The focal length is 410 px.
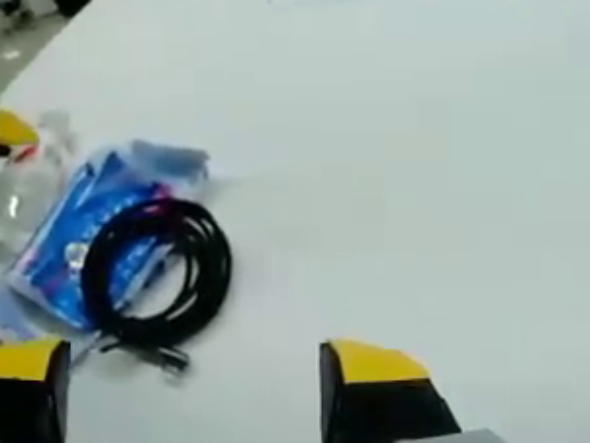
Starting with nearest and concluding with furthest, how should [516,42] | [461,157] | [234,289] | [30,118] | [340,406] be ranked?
1. [340,406]
2. [234,289]
3. [461,157]
4. [516,42]
5. [30,118]

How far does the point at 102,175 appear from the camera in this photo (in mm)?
301

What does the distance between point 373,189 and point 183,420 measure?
19.5cm

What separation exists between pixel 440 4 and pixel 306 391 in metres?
0.424

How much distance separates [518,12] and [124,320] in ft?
1.593

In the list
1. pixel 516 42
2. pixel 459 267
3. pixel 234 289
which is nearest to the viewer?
pixel 459 267

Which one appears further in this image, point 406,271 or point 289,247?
point 289,247

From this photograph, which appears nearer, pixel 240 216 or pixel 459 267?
pixel 459 267

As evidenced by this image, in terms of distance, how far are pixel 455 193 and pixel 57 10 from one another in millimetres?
4006

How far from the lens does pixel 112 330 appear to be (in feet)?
0.788

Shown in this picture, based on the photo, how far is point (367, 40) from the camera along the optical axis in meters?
0.407

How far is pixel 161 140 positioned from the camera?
0.381m

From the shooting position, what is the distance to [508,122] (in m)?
0.299

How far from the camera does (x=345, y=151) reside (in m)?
0.320

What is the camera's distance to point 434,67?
35.7 centimetres

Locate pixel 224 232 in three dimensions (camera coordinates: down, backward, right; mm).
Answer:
(8, -299, -51)

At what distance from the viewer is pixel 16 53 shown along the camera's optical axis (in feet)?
8.952

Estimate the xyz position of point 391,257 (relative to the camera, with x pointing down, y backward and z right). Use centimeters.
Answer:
(2.4, -26.0, 6.1)

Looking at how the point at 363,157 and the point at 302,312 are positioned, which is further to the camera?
the point at 363,157

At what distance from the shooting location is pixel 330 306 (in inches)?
9.82

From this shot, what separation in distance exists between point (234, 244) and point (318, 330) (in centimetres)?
9.0

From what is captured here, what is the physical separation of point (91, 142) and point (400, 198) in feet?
1.068

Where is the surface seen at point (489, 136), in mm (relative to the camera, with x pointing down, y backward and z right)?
(-58, -297, 155)
